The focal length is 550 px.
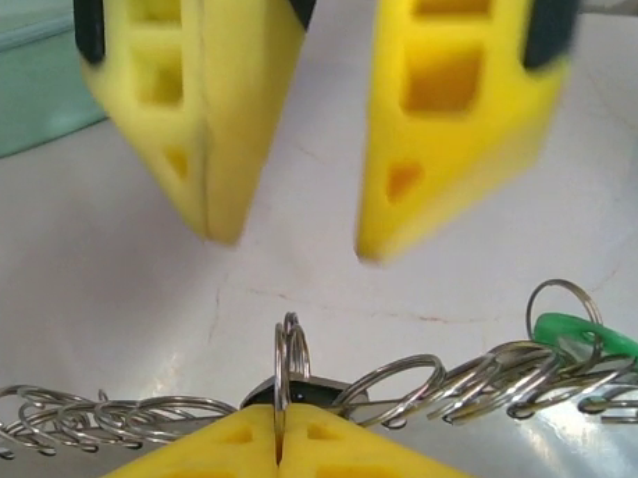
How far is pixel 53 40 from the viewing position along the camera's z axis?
1.208 ft

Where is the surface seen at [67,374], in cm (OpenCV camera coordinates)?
(-12.0, 6.5, 25.3)

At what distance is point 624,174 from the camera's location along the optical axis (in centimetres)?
35.9

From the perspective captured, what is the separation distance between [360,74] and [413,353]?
29.0 centimetres

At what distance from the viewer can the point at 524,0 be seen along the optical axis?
0.070 metres

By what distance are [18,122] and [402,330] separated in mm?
314

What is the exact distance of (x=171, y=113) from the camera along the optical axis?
8.8 cm

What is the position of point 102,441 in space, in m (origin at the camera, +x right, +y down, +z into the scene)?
(-0.045, 0.042, 0.111)

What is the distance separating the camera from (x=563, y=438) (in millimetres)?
99

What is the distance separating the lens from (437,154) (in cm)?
7.7

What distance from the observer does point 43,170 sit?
15.00 inches

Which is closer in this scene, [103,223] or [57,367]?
[57,367]

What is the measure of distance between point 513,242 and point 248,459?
27.0cm

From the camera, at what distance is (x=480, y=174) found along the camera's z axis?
0.080 meters

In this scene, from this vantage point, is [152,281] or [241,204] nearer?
[241,204]

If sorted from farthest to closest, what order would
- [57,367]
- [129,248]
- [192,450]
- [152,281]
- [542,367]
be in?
[129,248] > [152,281] > [57,367] > [542,367] > [192,450]

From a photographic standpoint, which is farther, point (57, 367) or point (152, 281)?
point (152, 281)

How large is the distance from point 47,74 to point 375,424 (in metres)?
0.379

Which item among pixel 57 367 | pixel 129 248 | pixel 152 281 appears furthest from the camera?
pixel 129 248

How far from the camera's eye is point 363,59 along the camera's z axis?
0.498 metres

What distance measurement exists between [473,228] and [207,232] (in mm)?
256

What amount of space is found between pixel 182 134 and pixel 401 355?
195mm

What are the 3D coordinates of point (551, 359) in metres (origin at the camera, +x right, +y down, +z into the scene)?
(0.040, 0.021, 0.099)
